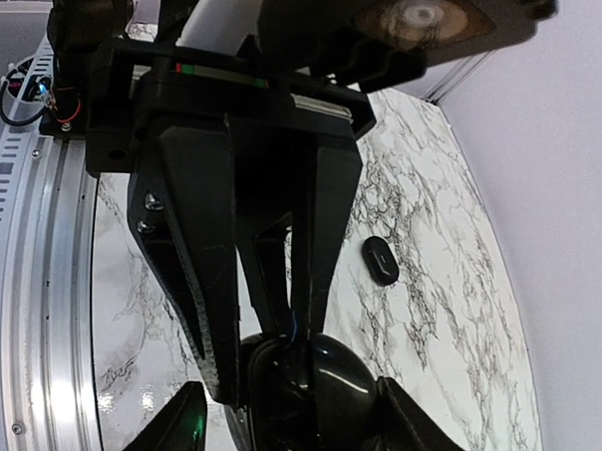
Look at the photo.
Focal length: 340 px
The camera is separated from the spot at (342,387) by 8.5 centimeters.
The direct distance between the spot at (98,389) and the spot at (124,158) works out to 23.9 centimeters.
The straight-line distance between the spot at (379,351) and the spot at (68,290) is 34.4 centimeters.
